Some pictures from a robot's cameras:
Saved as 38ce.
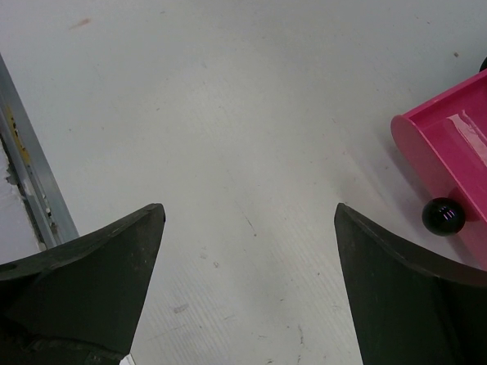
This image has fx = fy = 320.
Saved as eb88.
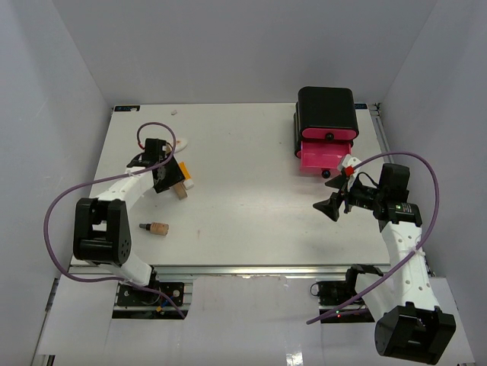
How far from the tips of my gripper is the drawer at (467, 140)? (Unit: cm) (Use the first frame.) 24.1 centimeters
